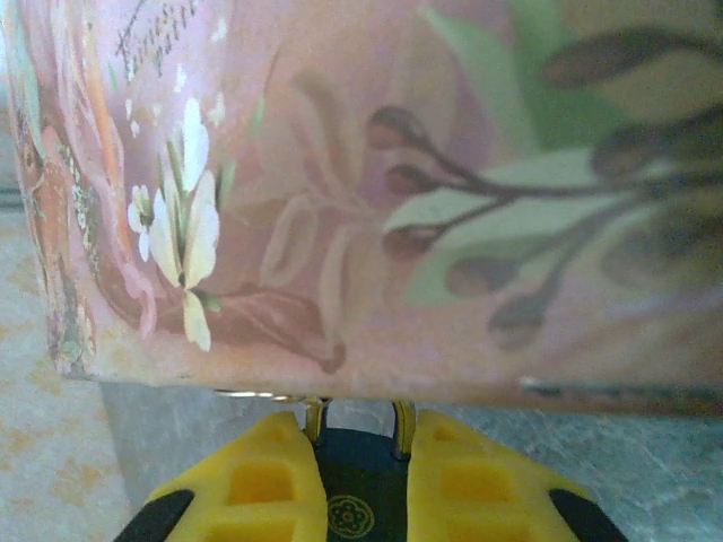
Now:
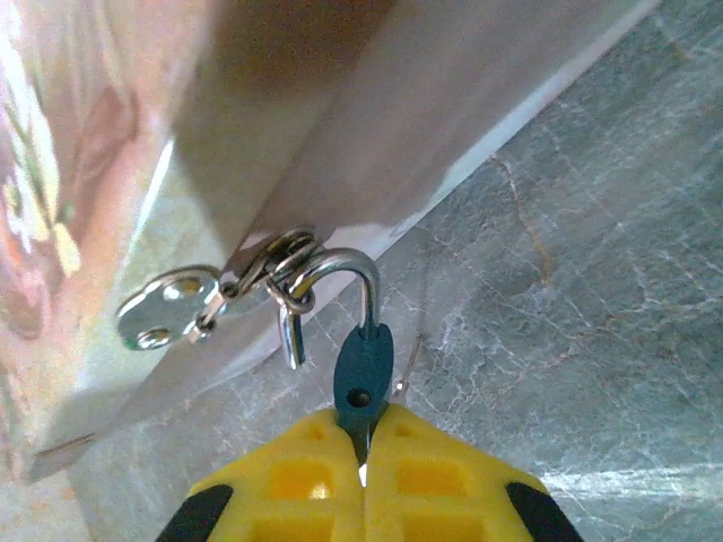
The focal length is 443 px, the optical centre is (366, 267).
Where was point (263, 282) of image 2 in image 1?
moved
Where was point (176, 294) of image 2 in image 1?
moved
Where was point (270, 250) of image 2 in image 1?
moved
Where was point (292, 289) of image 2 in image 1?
moved
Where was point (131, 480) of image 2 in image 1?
hidden
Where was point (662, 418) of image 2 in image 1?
out of view
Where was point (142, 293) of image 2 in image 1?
moved
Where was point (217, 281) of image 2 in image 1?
moved
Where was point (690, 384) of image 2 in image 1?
out of view
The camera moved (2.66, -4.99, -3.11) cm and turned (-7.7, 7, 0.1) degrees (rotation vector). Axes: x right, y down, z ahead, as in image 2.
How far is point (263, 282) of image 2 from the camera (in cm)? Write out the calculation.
Same point in image 1: it moved, so can't triangulate
Depth ≈ 7.5 cm
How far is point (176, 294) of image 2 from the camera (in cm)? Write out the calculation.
Same point in image 1: it moved, so can't triangulate
Depth ≈ 6.2 cm
